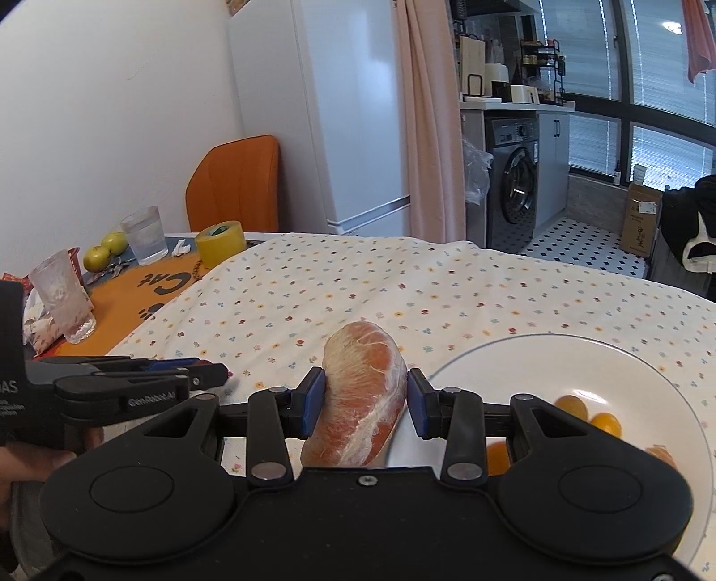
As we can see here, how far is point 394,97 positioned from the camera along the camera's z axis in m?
0.949

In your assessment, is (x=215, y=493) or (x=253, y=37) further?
(x=253, y=37)

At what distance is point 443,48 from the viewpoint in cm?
89.9

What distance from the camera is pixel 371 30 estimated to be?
79.1 centimetres

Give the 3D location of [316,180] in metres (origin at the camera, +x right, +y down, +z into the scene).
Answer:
(-0.153, -0.341, 0.943)

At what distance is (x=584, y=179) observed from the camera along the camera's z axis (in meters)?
2.025

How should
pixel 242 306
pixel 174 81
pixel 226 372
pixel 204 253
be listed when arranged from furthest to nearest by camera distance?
pixel 174 81 → pixel 204 253 → pixel 242 306 → pixel 226 372

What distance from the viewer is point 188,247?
55.9 cm

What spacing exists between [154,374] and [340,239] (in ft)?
1.207

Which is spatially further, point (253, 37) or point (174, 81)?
point (174, 81)

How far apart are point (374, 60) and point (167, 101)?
2.528 feet

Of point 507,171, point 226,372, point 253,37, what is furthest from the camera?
point 507,171

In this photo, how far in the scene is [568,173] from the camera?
2.087 m

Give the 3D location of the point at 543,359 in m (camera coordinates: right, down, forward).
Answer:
(0.124, 0.045, 0.211)

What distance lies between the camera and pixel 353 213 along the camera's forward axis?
101.0cm

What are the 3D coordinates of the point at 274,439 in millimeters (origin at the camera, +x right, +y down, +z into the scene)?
(-21, 32, 68)

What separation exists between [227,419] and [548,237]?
233.8 centimetres

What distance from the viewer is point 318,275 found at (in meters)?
0.412

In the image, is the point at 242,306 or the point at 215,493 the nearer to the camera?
the point at 215,493

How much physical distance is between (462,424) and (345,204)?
0.956 m

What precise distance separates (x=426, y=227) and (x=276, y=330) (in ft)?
3.197

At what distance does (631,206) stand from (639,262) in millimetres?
364

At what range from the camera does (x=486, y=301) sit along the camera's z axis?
323 millimetres
